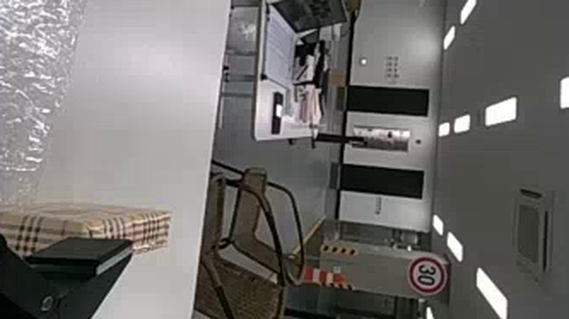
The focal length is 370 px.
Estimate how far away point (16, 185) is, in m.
0.266
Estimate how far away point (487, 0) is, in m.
6.109
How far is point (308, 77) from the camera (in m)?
1.539
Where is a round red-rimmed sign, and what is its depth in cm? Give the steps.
Position in the image: (426, 272)
Edges: (428, 256), (428, 294)
Span in the image = 294 - 256 = 38 px
Actual span ≈ 44.5 cm
Depth = focal length * actual span / span in the image = 370 * 44.5 / 38 = 433.3 cm
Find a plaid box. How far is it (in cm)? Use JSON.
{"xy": [38, 224], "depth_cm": 23.6}
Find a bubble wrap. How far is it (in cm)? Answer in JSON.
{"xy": [36, 14], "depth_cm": 27.4}
